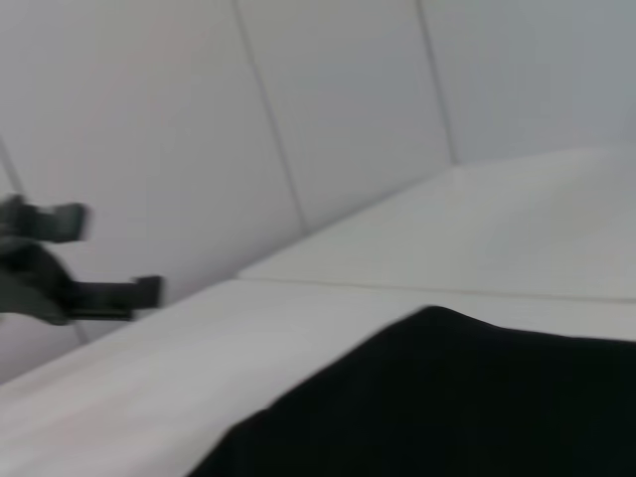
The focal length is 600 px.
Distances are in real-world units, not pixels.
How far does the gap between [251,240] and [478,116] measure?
1.635 ft

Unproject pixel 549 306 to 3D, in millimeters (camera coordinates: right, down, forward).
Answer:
(179, 52, 480)

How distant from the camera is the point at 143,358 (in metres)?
0.639

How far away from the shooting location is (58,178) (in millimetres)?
789

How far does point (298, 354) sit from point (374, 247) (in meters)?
0.308

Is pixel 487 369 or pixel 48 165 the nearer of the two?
pixel 487 369

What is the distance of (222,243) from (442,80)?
0.547m

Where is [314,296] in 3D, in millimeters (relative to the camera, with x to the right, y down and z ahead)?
(-10, 63, 677)

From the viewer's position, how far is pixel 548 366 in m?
0.394

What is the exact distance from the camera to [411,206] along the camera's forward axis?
996 mm

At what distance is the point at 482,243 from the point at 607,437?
1.295 feet

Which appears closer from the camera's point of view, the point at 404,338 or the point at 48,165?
the point at 404,338

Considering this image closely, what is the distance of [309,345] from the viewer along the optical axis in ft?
1.781

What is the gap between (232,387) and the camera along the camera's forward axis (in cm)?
50.3

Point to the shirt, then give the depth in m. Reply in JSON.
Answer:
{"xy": [447, 398], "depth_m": 0.388}

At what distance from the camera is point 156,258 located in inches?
34.06

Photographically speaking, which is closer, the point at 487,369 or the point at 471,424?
the point at 471,424

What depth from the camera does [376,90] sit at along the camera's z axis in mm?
1089
